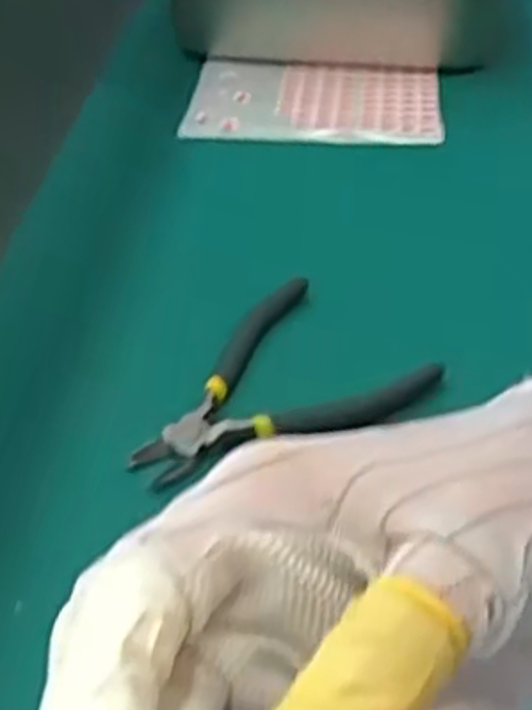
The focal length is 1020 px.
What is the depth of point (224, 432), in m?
0.424
